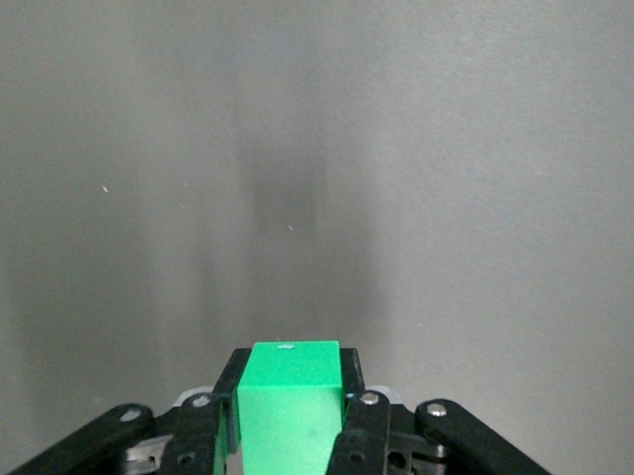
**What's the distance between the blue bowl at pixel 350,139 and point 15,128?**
Not in frame

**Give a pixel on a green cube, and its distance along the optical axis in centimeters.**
291,416, 12.1 cm

